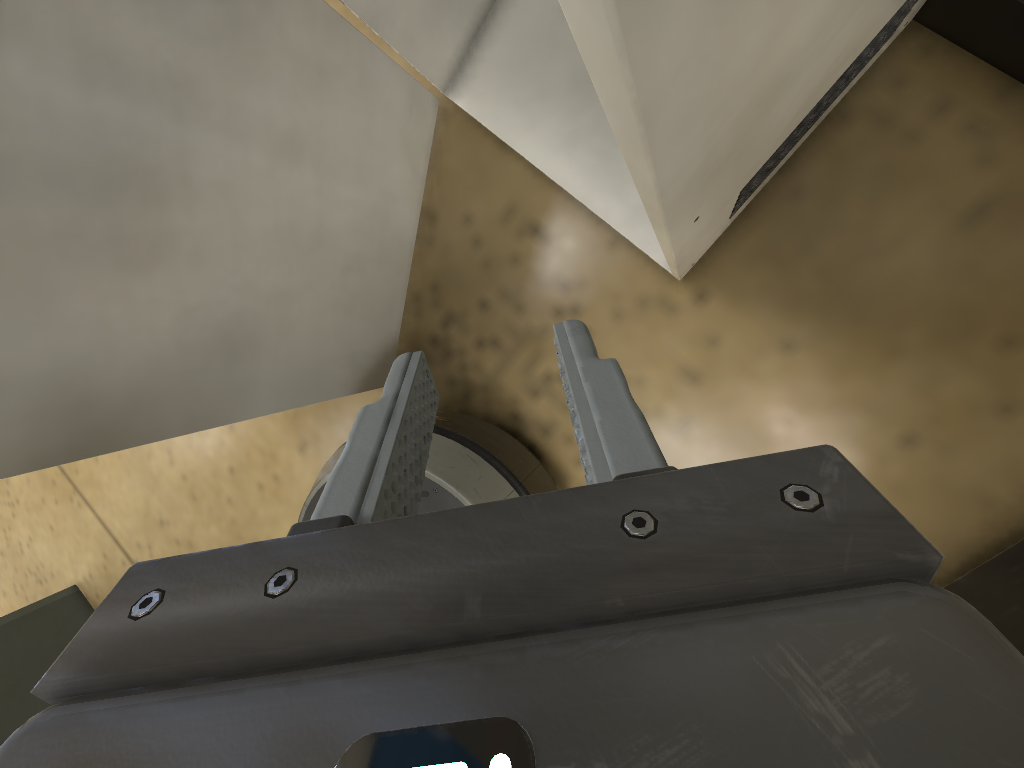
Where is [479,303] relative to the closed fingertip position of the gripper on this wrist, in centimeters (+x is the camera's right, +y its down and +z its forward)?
(-6.2, -16.0, 76.7)

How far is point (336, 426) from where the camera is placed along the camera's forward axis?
111.4 centimetres

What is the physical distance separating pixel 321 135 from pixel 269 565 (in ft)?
2.44

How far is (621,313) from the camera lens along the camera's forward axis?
0.82 m

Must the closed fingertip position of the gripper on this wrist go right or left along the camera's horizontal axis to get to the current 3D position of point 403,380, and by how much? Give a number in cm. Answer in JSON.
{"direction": "left", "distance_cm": 2.6}

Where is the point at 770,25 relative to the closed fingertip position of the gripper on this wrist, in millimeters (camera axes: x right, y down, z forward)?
(102, -125, 10)

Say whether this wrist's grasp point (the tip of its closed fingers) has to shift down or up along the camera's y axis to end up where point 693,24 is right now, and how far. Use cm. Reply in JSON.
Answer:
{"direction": "up", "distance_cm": 8.6}

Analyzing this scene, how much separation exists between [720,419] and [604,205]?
17.01 inches

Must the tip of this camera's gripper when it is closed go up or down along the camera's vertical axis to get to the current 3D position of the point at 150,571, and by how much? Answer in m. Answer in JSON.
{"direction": "down", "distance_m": 0.037}

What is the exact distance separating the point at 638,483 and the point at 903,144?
87.1cm

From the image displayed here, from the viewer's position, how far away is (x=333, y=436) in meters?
1.12

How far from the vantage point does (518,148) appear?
82.5 centimetres

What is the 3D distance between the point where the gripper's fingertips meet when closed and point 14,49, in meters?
0.53

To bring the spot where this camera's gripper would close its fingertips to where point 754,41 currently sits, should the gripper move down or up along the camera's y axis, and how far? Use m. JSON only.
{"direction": "up", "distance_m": 0.118}

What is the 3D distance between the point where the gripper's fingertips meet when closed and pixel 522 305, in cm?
74.9

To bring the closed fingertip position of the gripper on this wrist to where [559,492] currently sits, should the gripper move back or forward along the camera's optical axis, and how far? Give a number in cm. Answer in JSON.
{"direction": "back", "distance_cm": 8.7}

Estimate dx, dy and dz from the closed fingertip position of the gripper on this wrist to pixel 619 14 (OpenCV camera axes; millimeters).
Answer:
(28, -65, -65)

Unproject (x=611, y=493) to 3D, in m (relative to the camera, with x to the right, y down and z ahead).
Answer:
(0.014, 0.016, 0.063)

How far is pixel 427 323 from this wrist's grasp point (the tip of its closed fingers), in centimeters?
84.9

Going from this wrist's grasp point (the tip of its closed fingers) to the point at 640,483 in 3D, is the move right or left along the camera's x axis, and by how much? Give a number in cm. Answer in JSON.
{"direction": "right", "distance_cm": 2.5}
